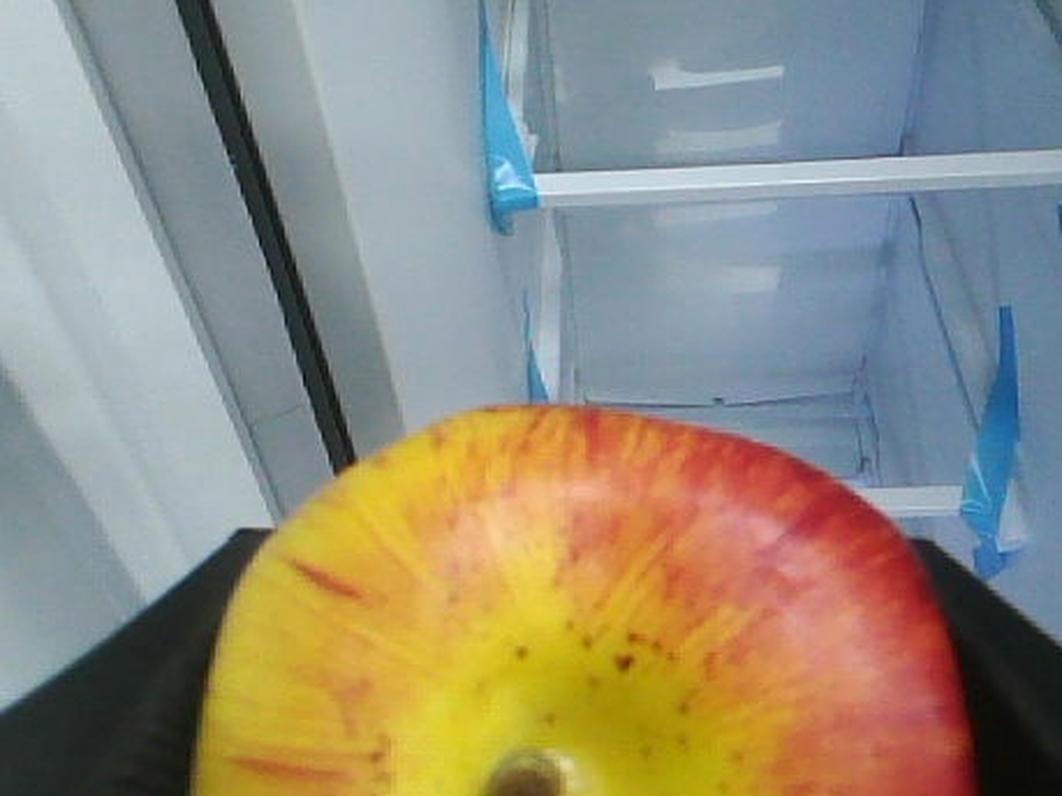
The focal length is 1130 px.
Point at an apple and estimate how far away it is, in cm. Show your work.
Location: (574, 662)
Edges: (214, 665), (954, 665)
Size in the image = 954 - 214 = 740 px
Actual size ≈ 5.7 cm
Distance = focal length × actual size / size in the image = 1130 × 5.7 / 740 = 8.7 cm
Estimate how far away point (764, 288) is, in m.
0.931
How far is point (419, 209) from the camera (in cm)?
35.4
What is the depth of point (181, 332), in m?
0.239
